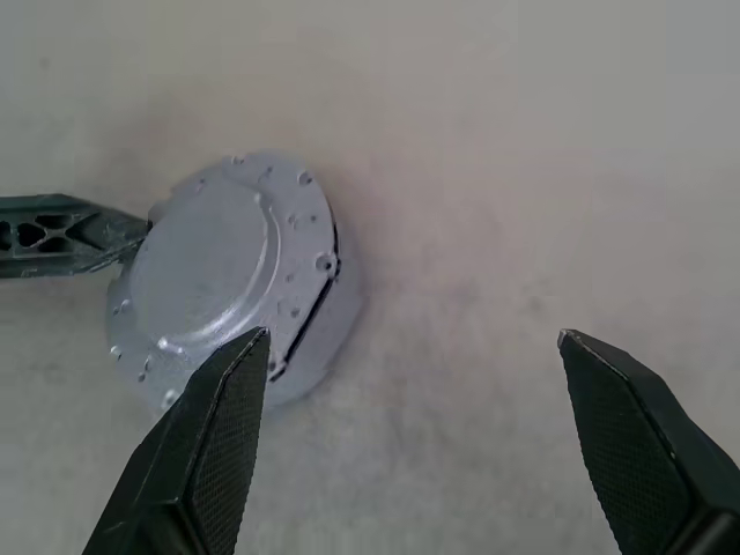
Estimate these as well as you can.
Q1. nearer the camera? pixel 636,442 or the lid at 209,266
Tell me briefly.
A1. Should be pixel 636,442.

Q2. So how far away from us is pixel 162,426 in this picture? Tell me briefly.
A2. I'd estimate 70 mm.

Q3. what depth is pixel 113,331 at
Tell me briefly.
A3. I'd estimate 162 mm.

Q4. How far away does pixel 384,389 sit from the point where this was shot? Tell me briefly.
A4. About 144 mm from the camera.

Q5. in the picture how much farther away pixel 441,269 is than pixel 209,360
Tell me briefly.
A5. It's 68 mm farther away.

